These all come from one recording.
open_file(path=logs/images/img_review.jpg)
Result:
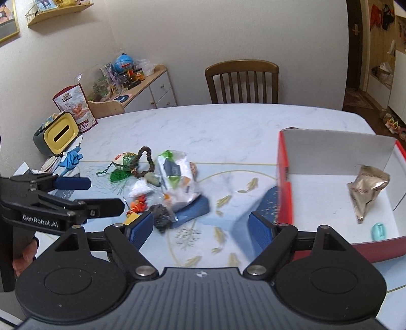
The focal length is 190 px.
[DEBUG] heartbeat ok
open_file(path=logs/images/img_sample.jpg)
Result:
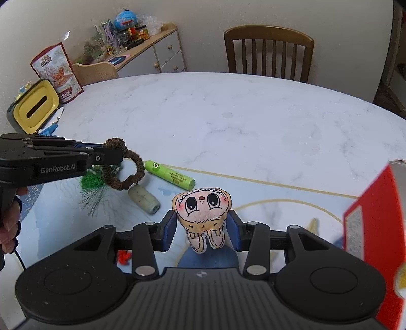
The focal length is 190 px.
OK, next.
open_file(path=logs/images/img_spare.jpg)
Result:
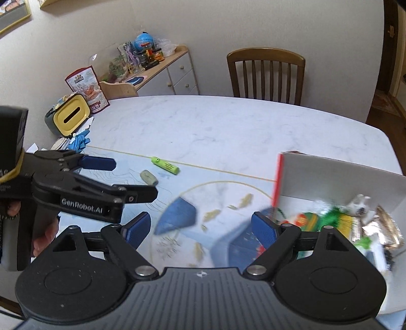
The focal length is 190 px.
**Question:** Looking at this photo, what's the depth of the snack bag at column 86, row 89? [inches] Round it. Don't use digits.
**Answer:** twenty-seven inches

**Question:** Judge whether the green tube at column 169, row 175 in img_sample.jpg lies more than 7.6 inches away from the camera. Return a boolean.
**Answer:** true

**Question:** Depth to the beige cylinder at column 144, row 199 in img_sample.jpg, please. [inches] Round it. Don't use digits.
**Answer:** nine inches

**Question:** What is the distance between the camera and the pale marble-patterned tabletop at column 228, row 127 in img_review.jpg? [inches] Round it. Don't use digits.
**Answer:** twenty-one inches

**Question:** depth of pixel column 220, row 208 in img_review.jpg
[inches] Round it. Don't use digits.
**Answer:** fourteen inches

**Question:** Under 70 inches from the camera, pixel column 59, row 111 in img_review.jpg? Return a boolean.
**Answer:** true

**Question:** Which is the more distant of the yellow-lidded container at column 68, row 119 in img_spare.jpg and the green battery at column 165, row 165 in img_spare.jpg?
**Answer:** the yellow-lidded container

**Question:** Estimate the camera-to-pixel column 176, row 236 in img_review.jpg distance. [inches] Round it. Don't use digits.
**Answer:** thirteen inches

